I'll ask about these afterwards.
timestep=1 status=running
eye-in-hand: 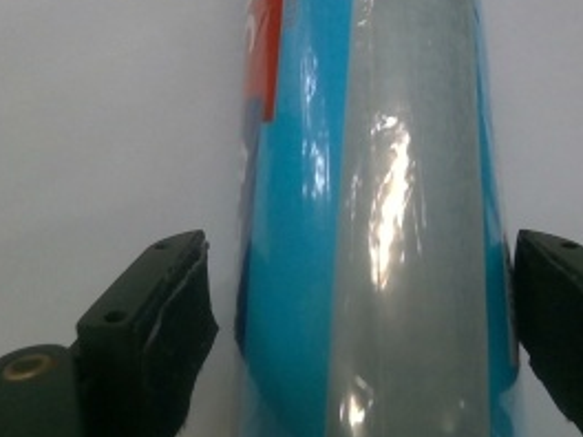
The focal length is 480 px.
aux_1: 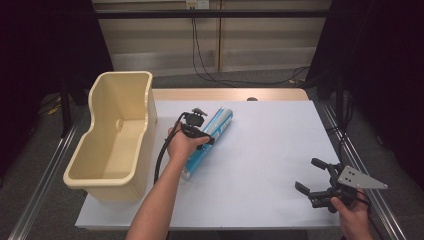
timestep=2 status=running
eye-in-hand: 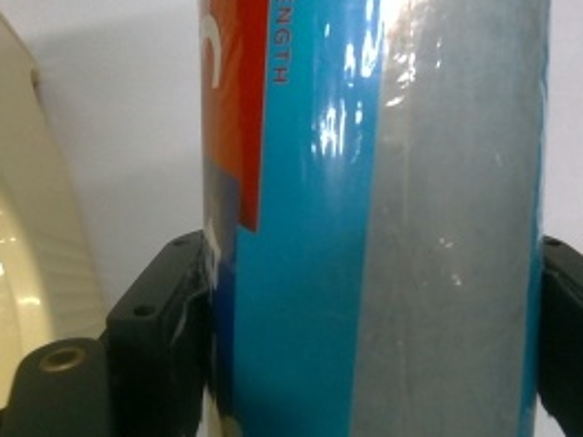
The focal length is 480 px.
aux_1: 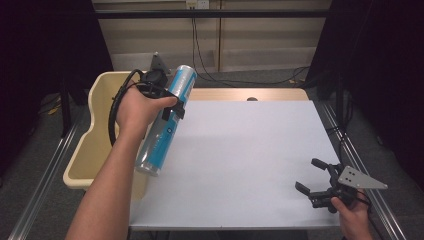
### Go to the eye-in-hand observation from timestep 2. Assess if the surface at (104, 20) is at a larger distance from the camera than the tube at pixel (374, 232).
Yes

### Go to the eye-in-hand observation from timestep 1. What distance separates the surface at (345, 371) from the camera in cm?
6.4

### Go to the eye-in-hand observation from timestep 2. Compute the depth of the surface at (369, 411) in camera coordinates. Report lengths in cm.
6.8

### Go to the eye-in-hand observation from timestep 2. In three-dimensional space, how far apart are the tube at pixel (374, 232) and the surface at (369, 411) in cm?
2.6

